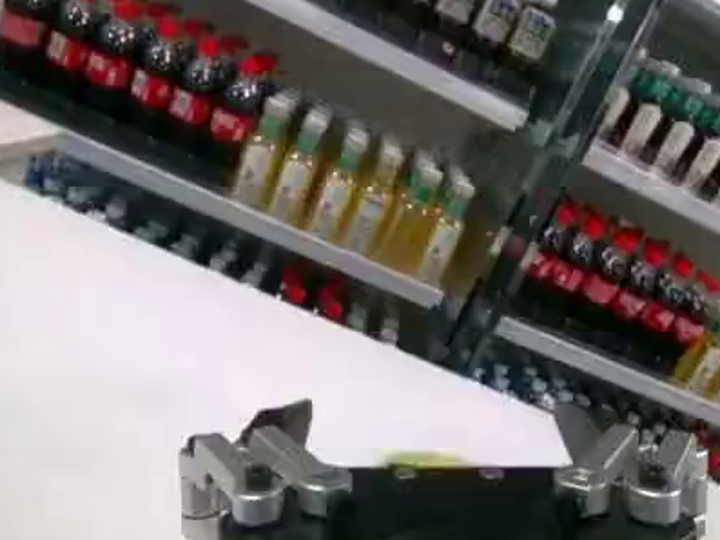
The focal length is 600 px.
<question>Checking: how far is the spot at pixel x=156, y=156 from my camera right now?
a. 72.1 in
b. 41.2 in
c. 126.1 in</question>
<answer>b.</answer>
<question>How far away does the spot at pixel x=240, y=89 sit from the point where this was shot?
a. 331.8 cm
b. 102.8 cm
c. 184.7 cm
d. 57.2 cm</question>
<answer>b.</answer>
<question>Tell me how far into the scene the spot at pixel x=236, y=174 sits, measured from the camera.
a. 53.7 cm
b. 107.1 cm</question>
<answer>b.</answer>
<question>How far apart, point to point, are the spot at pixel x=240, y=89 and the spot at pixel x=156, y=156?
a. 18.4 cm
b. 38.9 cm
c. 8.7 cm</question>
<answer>a.</answer>
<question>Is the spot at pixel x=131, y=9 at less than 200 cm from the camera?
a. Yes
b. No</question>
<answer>a.</answer>
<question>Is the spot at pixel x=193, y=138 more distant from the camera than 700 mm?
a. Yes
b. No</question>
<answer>a.</answer>
